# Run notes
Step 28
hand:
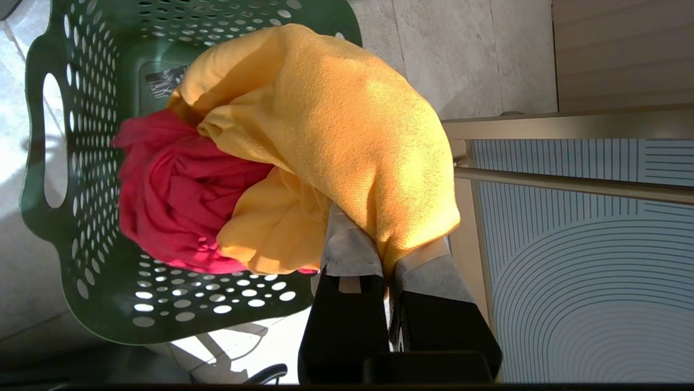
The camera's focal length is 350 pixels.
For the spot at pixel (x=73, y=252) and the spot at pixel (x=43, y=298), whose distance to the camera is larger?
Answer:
The spot at pixel (x=43, y=298).
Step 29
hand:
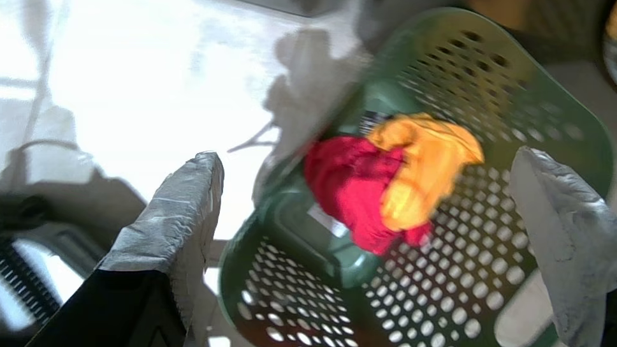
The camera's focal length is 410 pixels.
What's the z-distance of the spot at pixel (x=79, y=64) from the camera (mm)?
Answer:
633 millimeters.
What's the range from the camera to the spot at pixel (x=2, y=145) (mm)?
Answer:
625 millimeters.
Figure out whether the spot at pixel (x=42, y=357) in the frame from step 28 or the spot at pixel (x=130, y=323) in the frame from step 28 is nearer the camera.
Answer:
The spot at pixel (x=130, y=323) in the frame from step 28.
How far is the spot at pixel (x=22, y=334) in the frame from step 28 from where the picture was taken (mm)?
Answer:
521 millimeters.
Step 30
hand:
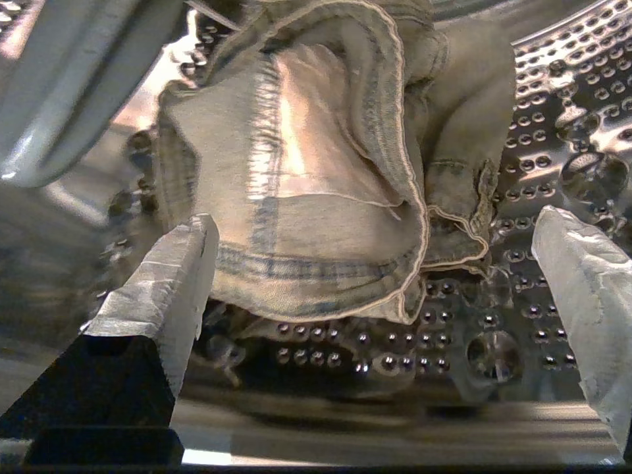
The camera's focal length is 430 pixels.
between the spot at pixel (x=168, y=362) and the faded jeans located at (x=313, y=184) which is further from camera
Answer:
The faded jeans located at (x=313, y=184).
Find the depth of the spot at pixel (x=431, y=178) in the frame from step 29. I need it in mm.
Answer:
598 millimeters.
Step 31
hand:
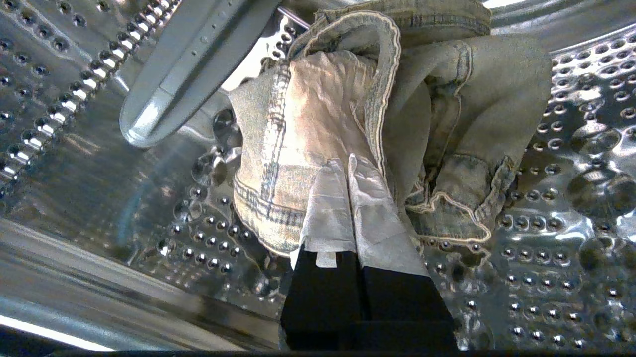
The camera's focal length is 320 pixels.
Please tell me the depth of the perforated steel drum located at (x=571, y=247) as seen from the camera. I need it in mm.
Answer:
221 millimeters.
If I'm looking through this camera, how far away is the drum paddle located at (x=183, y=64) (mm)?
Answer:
260 millimeters.
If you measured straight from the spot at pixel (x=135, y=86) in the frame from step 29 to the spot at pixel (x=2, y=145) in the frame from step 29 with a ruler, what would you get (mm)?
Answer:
206 millimeters.
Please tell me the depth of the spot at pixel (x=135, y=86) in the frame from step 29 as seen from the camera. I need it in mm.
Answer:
646 millimeters.
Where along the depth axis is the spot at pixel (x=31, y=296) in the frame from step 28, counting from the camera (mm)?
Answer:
523 millimeters.
